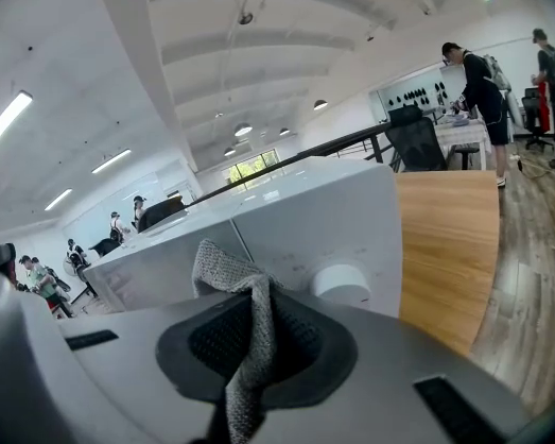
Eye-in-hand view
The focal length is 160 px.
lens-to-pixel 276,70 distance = 3.55 meters
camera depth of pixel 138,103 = 2.40 meters
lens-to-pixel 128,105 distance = 2.26 meters
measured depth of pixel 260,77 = 3.63 meters
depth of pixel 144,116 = 2.89 meters
